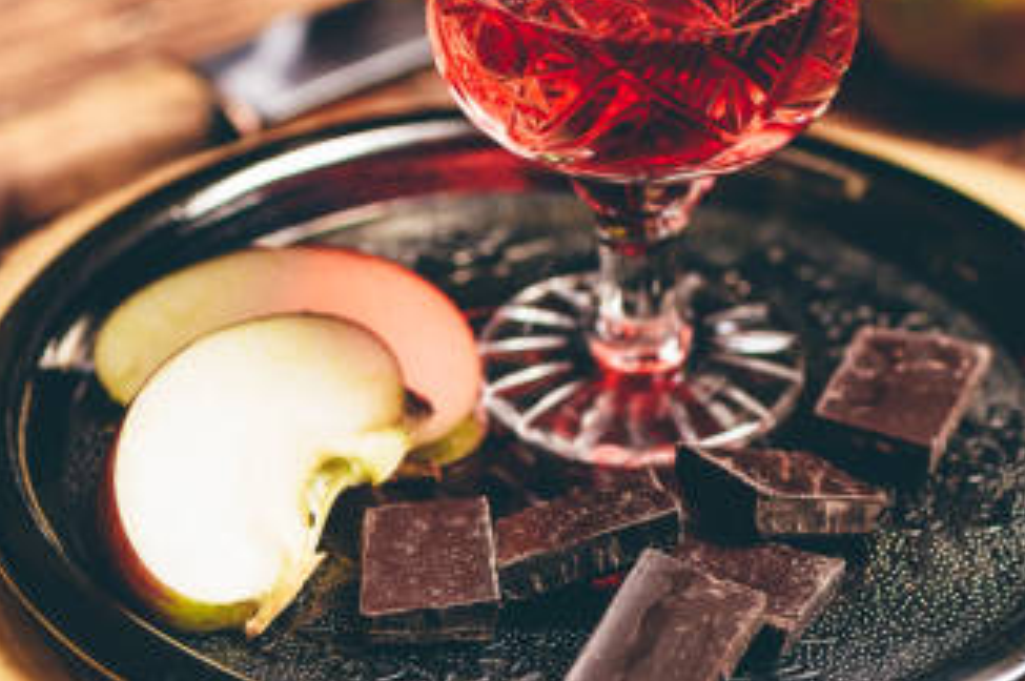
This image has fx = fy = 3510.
Operator: From the camera, how far is the crystal wine glass? (Unit: millimeters)
Robot: Maybe 591 mm.
Operator: Identify the larger of the apple slice at (313,291) and the dark chocolate square at (777,493).
Robot: The apple slice, I'd say.
Operator: distance from camera to the dark chocolate square at (777,493)? (Unit: millimeters)
Robot: The depth is 587 mm.
